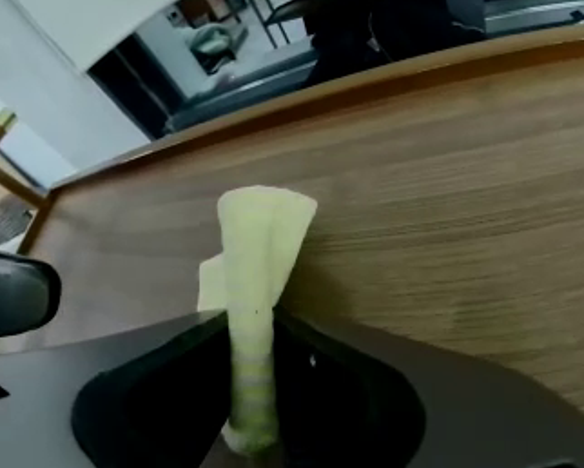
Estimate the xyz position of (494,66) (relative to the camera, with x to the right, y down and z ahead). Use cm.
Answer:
(10.8, -7.9, 11.0)

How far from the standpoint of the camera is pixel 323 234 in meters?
0.124

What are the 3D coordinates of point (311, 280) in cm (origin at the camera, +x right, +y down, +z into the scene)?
(0.8, 1.9, 11.7)

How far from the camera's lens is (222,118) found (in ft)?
0.578

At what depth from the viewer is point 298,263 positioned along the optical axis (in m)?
0.123

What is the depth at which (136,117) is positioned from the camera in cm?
72.0

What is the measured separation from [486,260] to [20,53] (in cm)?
88.1

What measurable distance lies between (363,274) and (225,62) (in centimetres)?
155.1

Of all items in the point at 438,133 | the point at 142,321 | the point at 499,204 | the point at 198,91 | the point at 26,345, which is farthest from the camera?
the point at 198,91

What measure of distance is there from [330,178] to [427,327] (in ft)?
0.254

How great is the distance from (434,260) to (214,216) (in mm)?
115

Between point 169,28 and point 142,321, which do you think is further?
point 169,28

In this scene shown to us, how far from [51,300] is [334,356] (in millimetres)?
97

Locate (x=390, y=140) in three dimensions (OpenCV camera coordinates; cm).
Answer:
(4.9, -4.4, 12.8)

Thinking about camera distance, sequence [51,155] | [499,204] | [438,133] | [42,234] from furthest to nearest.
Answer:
[51,155] > [42,234] > [438,133] > [499,204]

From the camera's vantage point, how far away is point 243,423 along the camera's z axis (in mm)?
102

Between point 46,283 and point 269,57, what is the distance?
102.3cm

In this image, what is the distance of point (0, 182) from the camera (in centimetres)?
24.3

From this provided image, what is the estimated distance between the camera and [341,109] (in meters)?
0.148

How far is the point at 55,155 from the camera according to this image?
529 mm

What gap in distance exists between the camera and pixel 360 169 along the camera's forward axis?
129 mm

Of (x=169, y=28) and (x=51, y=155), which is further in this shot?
(x=169, y=28)

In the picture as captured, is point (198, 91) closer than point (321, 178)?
No
